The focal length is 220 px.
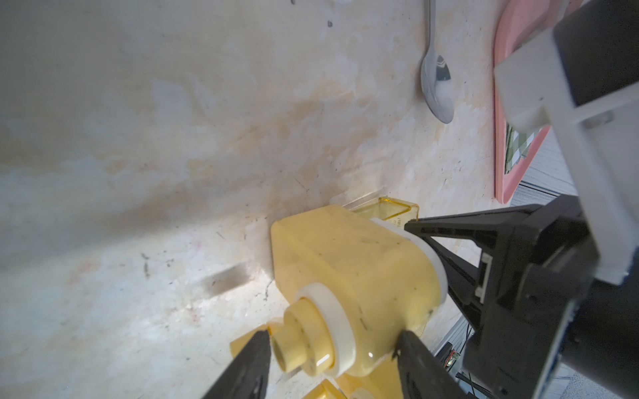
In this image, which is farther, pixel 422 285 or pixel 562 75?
pixel 422 285

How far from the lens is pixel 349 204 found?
6.74 inches

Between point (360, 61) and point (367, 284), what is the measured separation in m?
0.121

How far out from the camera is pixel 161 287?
0.105m

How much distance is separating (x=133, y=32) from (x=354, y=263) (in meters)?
0.112

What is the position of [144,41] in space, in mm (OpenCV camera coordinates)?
(-62, -53, 77)

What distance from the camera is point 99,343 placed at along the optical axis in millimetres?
97

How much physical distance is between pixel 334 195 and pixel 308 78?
7.0cm

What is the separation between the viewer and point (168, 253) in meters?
0.103

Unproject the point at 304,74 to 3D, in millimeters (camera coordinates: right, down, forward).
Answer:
(-10, -64, 117)

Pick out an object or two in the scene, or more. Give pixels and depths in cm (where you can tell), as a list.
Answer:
- sharpener (352, 273): 9.1 cm
- tray (394, 211)
- spoon (437, 86): 17.9 cm

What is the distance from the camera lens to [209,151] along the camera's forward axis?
0.100 metres

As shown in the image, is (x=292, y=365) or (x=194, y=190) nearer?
(x=292, y=365)

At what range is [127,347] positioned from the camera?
10.5 cm

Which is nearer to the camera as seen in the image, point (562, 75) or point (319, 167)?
point (562, 75)

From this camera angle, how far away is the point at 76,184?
0.078 m

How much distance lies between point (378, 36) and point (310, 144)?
78 millimetres

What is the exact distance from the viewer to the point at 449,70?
197 millimetres
